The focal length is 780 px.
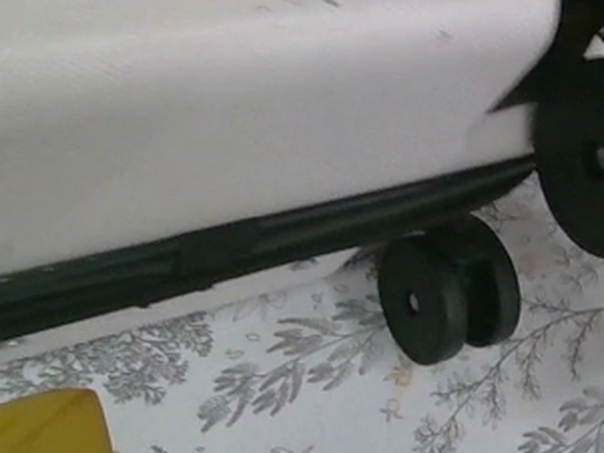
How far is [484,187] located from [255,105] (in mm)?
116

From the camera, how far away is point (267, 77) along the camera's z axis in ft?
0.49

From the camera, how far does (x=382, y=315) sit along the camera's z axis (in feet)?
1.23

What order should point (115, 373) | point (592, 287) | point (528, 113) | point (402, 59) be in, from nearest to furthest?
1. point (402, 59)
2. point (528, 113)
3. point (115, 373)
4. point (592, 287)

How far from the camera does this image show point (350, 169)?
20.4 cm

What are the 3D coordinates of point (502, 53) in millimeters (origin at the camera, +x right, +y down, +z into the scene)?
(45, -39, 169)

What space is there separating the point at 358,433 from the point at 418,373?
1.58 inches

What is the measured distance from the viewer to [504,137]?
23.0cm

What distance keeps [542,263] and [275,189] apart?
254mm

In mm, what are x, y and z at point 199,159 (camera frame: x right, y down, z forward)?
(-21, -15, 171)

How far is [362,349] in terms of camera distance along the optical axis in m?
0.36

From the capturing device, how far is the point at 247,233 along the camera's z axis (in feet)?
0.71

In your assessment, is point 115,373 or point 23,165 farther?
point 115,373

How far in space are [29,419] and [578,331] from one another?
0.36 metres

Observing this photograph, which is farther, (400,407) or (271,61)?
(400,407)

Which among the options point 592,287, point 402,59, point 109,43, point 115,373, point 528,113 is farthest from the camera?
point 592,287

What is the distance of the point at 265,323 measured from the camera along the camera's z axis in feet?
1.16

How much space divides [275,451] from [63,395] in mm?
258

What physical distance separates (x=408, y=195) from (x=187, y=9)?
111mm

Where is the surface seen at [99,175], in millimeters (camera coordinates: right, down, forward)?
(-40, -11, 164)

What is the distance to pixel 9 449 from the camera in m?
0.08

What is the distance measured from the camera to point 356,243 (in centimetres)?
24.2

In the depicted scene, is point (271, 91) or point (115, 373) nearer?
point (271, 91)
